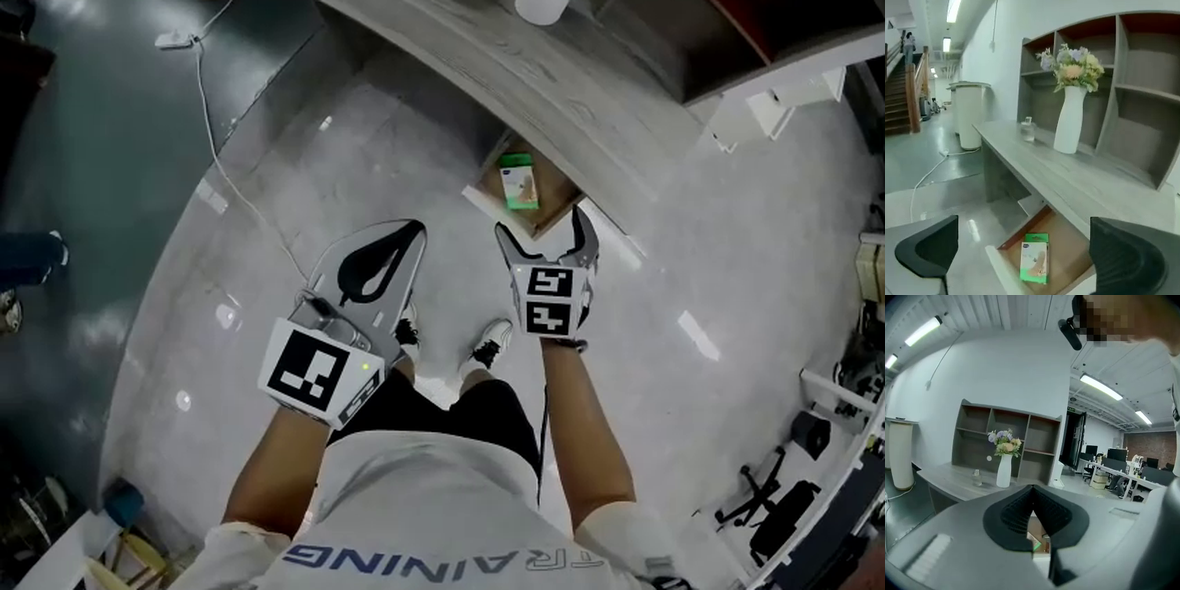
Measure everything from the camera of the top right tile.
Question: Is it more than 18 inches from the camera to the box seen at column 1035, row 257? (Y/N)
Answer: N.

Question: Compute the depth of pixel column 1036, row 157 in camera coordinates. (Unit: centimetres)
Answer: 40.0 centimetres.

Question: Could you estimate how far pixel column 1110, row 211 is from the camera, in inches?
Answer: 8.4 inches.

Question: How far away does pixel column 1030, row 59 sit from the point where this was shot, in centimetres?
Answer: 77.7 centimetres.

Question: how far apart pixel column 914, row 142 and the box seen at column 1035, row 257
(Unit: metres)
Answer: 2.153 metres.

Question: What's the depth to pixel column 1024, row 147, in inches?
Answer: 18.2 inches.

